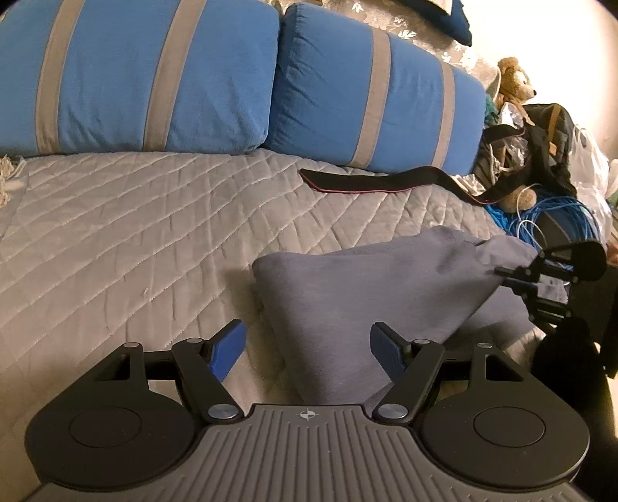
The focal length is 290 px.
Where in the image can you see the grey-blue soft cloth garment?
(348, 309)

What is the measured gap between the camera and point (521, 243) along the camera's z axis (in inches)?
19.51

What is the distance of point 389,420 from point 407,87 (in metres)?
0.628

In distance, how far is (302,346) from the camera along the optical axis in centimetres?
21.1

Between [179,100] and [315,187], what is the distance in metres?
0.262

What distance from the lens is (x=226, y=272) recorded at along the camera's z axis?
0.928 ft

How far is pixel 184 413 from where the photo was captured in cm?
5.7

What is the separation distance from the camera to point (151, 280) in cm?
25.0

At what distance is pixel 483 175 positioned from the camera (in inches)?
26.96

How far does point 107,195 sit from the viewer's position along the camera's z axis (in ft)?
1.016

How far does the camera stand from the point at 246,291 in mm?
273

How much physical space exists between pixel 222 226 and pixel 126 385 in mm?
281

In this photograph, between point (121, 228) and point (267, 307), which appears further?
point (121, 228)

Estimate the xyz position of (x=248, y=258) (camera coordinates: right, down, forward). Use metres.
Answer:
(-0.062, -0.001, 0.303)

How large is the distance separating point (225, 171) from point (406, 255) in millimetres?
288

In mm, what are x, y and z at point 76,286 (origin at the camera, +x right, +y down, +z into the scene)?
(-222, 25, 212)

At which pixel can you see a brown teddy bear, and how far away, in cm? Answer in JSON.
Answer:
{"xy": [514, 81], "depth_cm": 71.6}

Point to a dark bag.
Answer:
(549, 128)

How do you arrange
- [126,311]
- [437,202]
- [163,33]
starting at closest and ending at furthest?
[126,311], [163,33], [437,202]

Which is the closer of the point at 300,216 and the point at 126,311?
the point at 126,311
